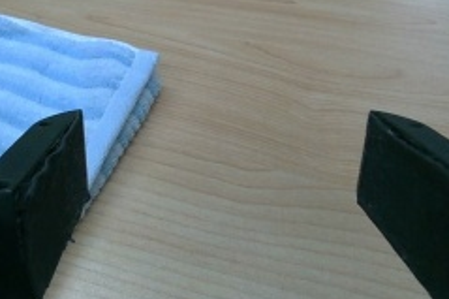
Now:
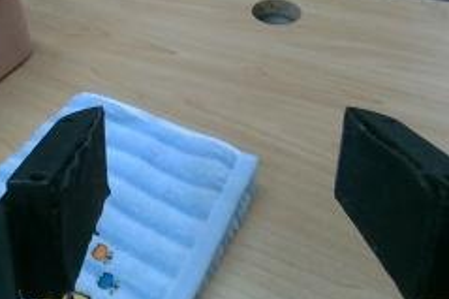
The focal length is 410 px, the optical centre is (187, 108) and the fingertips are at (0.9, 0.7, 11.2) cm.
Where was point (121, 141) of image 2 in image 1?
[9, 55]
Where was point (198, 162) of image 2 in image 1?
[93, 65]
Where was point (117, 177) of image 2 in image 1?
[3, 89]
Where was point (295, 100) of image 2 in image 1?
[206, 7]
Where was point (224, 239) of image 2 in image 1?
[121, 136]
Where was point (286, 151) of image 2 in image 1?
[195, 53]
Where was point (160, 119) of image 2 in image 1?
[52, 28]
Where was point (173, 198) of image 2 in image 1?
[67, 104]
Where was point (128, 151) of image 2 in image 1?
[17, 63]
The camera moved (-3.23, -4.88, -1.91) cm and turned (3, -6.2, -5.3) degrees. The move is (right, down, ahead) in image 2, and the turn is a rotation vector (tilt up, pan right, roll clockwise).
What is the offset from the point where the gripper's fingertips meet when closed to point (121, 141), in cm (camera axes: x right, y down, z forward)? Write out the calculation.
Same point in image 1: (9, 55)
Lens distortion: small
With the camera's turn undone = (9, 55) rotated by (-3, 6.2, 5.3) degrees = (65, 65)
Parallax in y = 65 - 141 = -76 px
Pixels from centre = 65 - 108 = -43 px
Depth = (focal length * move down - pixels from centre * move ahead) / parallax = (410 * (-4.88) - (-43) * (-1.91)) / (-76) = (-2000.8 - 82.13) / (-76) = -2082.93 / (-76) = 27.4 cm
Right of the camera = (x - centre x) * depth / focal length = (121 - 187) * 27.4 / 410 = -4.4 cm
Down from the camera = (y - centre y) * depth / focal length = (141 - 108) * 27.4 / 410 = 2.2 cm
From the fingertips = (right, down, depth) - fingertips = (-4.4, 2.2, 27.4) - (0.9, 0.7, 11.2) = (-5.3, 1.5, 16.2) cm
Would the fingertips close on that exact spot? no
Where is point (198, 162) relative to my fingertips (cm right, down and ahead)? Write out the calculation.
Same point in image 1: (93, 65)
Lens distortion: small
With the camera's turn undone = (93, 65) rotated by (-3, 6.2, 5.3) degrees = (142, 81)
Parallax in y = 81 - 162 = -81 px
Pixels from centre = 81 - 108 = -27 px
Depth = (focal length * move down - pixels from centre * move ahead) / parallax = (410 * (-4.88) - (-27) * (-1.91)) / (-81) = (-2000.8 - 51.57) / (-81) = -2052.37 / (-81) = 25.3 cm
Right of the camera = (x - centre x) * depth / focal length = (198 - 187) * 25.3 / 410 = 0.7 cm
Down from the camera = (y - centre y) * depth / focal length = (162 - 108) * 25.3 / 410 = 3.3 cm
From the fingertips = (right, down, depth) - fingertips = (0.7, 3.3, 25.3) - (0.9, 0.7, 11.2) = (-0.2, 2.6, 14.1) cm
Would the fingertips close on that exact spot? no
